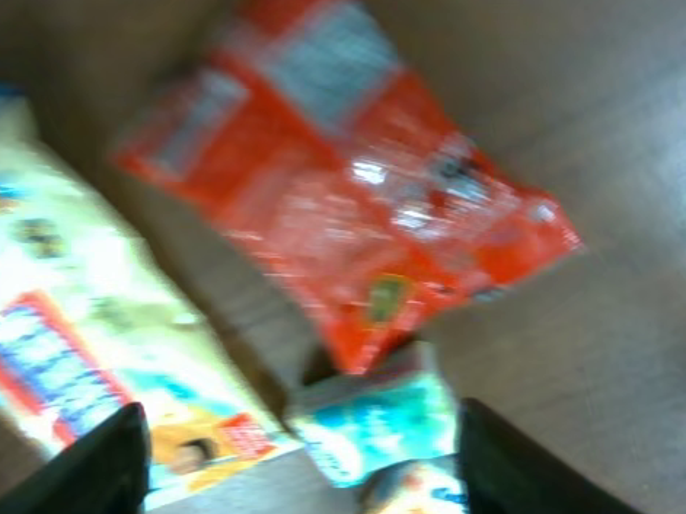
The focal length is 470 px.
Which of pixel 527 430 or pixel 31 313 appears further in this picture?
pixel 527 430

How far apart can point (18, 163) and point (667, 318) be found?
0.292m

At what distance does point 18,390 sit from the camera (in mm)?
209

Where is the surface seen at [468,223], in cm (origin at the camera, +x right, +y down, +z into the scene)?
(4.7, -1.3, 18.4)

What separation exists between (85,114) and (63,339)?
0.344 feet

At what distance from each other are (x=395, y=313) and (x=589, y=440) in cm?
14.4

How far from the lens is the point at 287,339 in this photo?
24.4 centimetres

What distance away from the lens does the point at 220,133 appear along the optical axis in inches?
6.85

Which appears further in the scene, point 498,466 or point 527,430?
point 527,430

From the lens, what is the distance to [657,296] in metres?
0.226

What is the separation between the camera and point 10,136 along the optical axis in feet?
0.574

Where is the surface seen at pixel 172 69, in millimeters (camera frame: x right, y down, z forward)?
(-73, -80, 197)

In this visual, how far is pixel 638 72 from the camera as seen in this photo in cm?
19.2

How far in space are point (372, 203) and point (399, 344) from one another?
8.9 centimetres

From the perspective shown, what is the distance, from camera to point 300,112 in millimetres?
170

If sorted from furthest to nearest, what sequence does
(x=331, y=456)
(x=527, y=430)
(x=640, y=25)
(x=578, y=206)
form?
1. (x=527, y=430)
2. (x=331, y=456)
3. (x=578, y=206)
4. (x=640, y=25)

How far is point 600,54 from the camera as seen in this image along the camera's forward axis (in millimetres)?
190

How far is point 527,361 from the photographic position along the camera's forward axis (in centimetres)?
24.2

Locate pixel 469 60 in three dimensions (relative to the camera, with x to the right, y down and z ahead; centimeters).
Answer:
(5.0, -7.8, 19.2)

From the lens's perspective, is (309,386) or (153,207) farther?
(309,386)

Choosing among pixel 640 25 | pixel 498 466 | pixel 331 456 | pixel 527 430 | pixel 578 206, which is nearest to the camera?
pixel 498 466

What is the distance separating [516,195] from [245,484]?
8.92 inches

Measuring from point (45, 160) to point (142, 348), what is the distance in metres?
0.094
